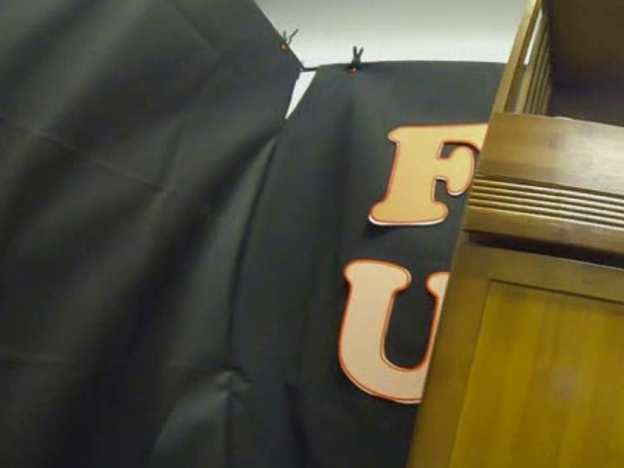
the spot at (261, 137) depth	1472 mm
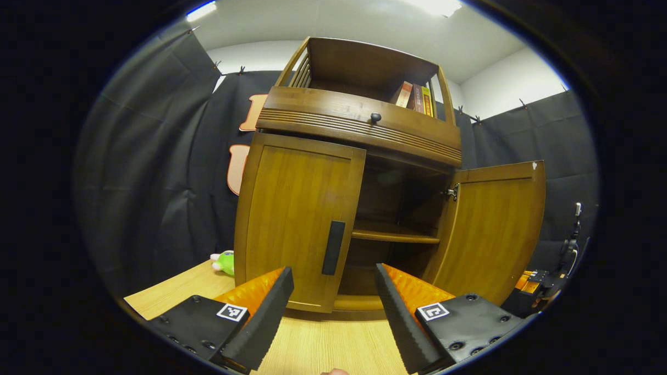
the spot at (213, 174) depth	1028 mm
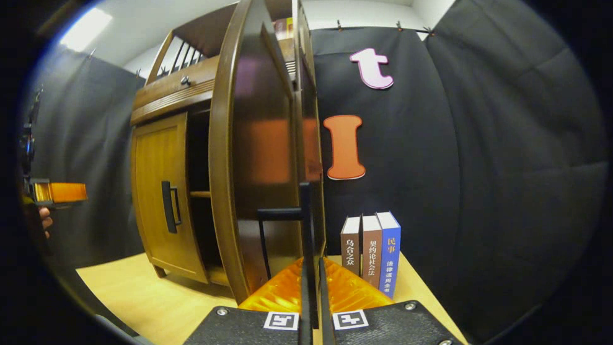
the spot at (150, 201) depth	449 mm
